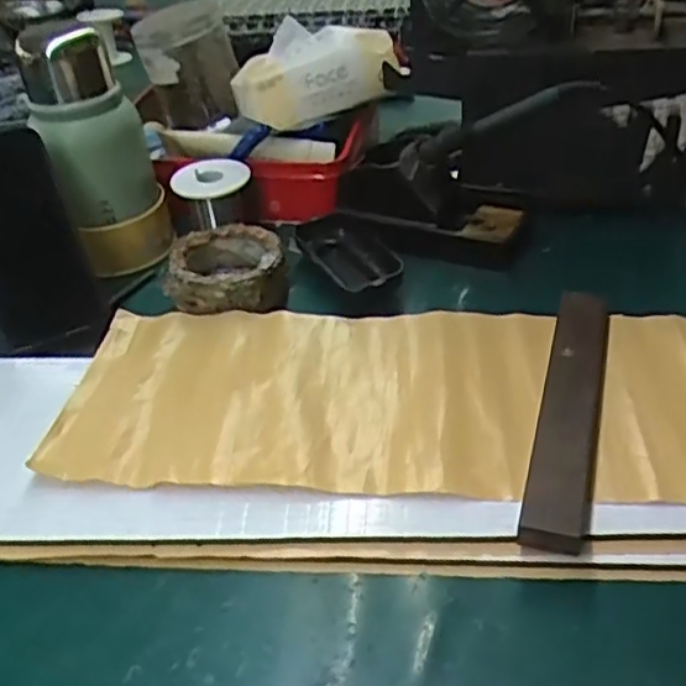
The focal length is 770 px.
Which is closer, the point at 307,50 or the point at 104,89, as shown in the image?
the point at 104,89

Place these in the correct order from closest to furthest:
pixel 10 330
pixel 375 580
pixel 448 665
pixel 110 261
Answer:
pixel 448 665 → pixel 375 580 → pixel 10 330 → pixel 110 261

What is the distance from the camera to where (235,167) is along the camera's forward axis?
2.018 ft

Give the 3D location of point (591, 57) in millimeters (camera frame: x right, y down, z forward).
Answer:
(185, -212, 570)

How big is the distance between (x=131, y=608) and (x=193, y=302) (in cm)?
23.3

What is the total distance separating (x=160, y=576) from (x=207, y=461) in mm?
65

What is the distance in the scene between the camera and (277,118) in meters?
0.670

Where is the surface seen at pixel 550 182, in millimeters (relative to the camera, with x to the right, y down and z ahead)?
(167, -129, 616)

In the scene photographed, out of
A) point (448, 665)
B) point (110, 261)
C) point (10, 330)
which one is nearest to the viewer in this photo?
point (448, 665)

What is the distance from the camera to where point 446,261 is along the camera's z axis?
0.605 metres

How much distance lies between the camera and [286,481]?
0.410 metres

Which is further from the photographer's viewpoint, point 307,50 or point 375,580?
point 307,50

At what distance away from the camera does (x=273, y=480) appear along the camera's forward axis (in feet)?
1.347

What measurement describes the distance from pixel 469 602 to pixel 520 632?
0.028 meters

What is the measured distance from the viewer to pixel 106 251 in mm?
603

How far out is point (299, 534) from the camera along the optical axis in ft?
1.294

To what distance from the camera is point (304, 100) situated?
2.156 feet

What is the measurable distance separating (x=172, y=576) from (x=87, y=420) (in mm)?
119

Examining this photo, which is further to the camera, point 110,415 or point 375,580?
point 110,415

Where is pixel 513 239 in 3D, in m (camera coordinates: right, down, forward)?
(0.132, -0.080, 0.592)

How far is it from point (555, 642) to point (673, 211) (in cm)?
37.9

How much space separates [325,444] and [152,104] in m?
0.470

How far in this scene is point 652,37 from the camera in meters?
0.553
